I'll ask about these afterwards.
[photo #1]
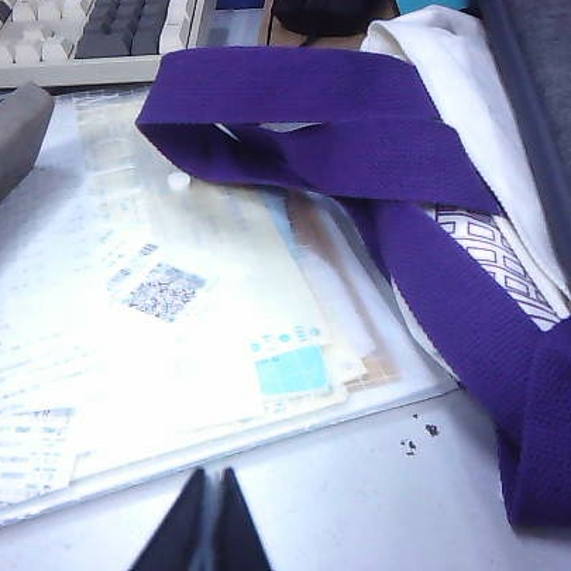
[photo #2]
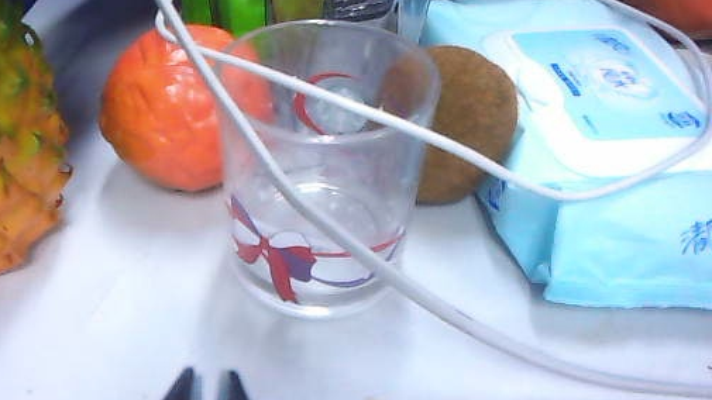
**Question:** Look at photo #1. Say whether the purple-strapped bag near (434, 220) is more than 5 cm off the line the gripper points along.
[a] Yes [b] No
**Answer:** [a]

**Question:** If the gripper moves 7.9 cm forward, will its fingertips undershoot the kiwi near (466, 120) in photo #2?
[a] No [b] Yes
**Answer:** [b]

